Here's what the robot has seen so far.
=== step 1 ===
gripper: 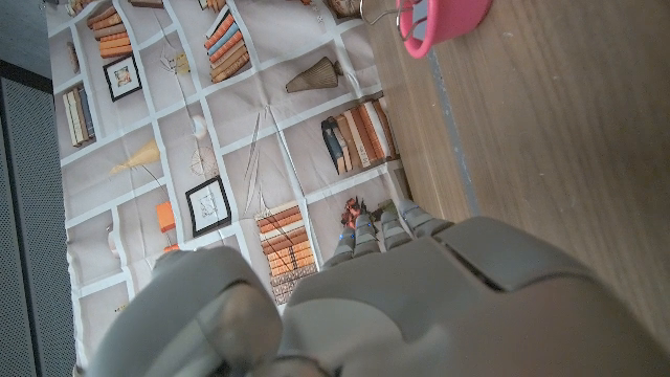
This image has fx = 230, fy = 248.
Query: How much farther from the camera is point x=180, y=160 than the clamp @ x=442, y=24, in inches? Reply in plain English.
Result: The camera's distance to point x=180, y=160 is greater than its distance to the clamp @ x=442, y=24 by 16.7 inches.
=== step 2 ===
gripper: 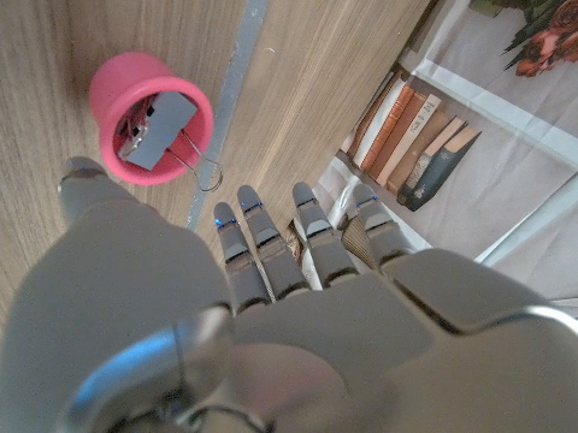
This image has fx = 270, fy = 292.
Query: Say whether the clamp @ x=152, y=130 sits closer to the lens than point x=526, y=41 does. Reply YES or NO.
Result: YES
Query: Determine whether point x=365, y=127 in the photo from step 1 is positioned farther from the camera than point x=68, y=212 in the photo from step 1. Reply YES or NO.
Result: NO
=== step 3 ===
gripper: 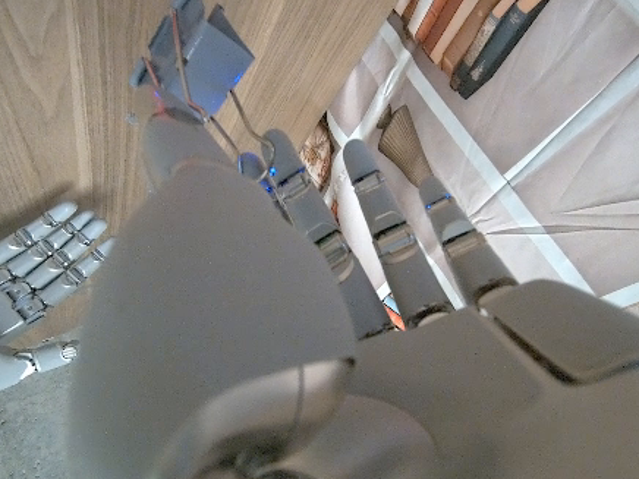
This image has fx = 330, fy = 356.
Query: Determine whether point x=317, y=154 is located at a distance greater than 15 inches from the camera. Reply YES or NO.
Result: YES
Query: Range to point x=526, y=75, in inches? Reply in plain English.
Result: Seen from the camera, point x=526, y=75 lies at a depth of 12.9 inches.
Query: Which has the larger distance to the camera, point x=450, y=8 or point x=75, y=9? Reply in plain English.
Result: Of the two, point x=450, y=8 and point x=75, y=9, the farther is point x=450, y=8.
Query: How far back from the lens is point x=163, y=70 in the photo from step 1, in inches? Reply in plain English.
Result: The distance between the lens and point x=163, y=70 in the photo from step 1 is 24.2 inches.
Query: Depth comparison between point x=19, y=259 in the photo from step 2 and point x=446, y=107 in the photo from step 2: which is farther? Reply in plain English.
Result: Seen from the camera, of point x=19, y=259 in the photo from step 2 and point x=446, y=107 in the photo from step 2 the further one is point x=446, y=107 in the photo from step 2.
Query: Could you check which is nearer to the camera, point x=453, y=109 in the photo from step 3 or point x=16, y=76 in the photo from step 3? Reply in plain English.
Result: Between point x=453, y=109 in the photo from step 3 and point x=16, y=76 in the photo from step 3, the one more in the foreground is point x=16, y=76 in the photo from step 3.
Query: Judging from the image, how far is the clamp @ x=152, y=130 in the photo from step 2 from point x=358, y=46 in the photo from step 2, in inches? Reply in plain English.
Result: The segment joining the clamp @ x=152, y=130 in the photo from step 2 and point x=358, y=46 in the photo from step 2 has a length of 9.8 inches.
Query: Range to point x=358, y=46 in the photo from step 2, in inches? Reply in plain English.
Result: Point x=358, y=46 in the photo from step 2 appears at a camera distance of 12.0 inches.
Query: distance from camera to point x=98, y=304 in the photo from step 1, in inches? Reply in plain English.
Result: From the lens, point x=98, y=304 in the photo from step 1 is about 22.4 inches away.
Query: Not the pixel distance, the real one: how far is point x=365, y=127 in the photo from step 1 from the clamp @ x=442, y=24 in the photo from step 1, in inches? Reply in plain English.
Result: Going straight from point x=365, y=127 in the photo from step 1 to the clamp @ x=442, y=24 in the photo from step 1 covers 14.3 inches.
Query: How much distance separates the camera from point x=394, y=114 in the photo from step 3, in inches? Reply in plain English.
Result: Point x=394, y=114 in the photo from step 3 lies at roughly 18.2 inches from the camera.
